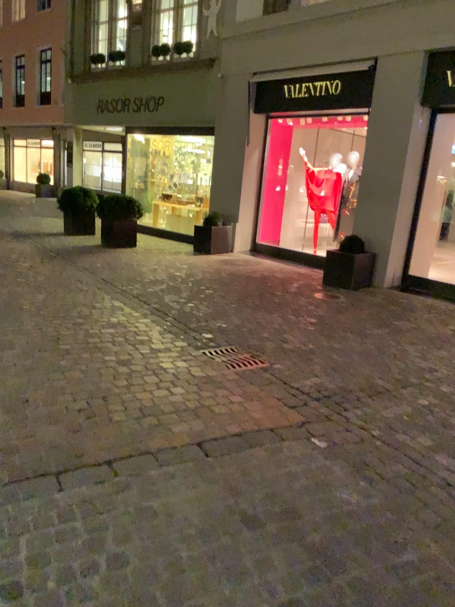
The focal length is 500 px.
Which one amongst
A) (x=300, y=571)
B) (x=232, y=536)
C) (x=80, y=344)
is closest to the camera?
(x=300, y=571)

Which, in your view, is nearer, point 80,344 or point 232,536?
point 232,536

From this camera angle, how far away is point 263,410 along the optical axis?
3.11 meters

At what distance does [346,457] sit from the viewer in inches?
103

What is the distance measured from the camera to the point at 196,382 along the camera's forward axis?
3463 mm

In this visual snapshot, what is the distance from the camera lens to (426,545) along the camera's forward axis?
1.99m

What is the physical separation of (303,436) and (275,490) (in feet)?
1.99

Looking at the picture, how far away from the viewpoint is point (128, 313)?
4.97 m

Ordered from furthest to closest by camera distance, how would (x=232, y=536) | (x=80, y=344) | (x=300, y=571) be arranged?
(x=80, y=344), (x=232, y=536), (x=300, y=571)

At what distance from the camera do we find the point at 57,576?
5.37ft

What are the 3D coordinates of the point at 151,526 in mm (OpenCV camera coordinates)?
(-289, 886, 1934)

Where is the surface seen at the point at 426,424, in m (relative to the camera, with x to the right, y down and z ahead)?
(1.25, 0.80, 3.13)

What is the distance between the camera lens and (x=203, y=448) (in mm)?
2570

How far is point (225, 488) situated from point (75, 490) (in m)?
0.64

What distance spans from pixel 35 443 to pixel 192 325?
8.25ft

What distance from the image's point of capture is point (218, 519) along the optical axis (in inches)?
79.4

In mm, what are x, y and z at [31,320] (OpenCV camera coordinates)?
(-1690, 201, 4324)

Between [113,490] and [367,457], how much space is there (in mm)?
1326

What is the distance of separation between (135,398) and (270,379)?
3.47 feet

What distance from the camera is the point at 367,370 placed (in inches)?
158

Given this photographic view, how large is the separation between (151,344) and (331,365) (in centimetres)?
149
